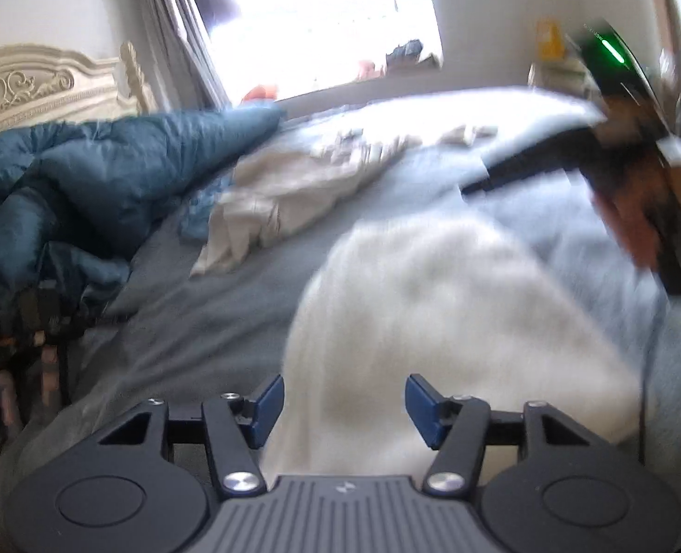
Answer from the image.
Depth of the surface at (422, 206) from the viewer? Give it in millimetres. About 506 millimetres.
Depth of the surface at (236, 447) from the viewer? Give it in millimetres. About 71 millimetres.
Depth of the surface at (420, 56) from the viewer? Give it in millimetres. About 2001 millimetres.
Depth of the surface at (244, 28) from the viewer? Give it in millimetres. About 2191 millimetres.
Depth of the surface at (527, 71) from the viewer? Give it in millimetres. About 1788 millimetres.
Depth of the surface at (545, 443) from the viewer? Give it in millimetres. About 64 millimetres.
